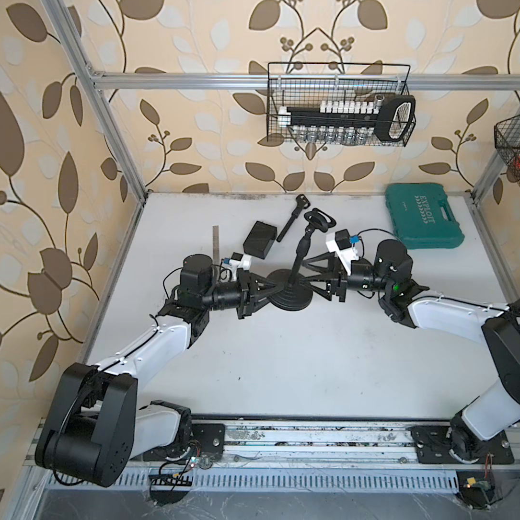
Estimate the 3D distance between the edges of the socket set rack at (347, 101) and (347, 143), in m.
0.105
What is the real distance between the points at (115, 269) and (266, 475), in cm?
72.3
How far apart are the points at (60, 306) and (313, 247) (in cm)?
63.1
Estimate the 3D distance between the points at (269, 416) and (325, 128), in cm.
69.1
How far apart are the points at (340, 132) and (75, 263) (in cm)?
75.7
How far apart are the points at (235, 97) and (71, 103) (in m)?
0.415
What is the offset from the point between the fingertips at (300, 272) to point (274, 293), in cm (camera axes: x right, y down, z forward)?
-5.6, 4.4, -1.5
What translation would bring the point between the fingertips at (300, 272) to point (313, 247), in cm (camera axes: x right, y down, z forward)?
2.4, -5.9, -6.3
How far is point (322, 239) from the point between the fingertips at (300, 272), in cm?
10.7
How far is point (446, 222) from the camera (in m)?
1.119
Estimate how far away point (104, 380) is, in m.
0.459
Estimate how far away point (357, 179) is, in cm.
122.3
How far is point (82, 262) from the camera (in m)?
0.935
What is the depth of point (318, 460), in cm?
74.4
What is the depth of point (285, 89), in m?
0.937
